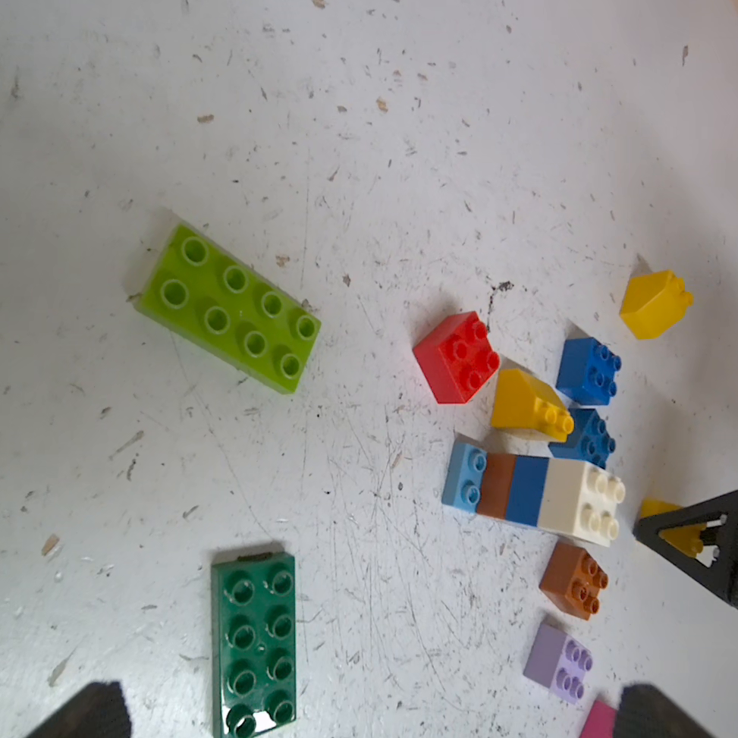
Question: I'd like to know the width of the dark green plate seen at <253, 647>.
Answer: about 3.4 centimeters

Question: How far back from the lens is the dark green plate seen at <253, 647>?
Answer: about 19.4 centimeters

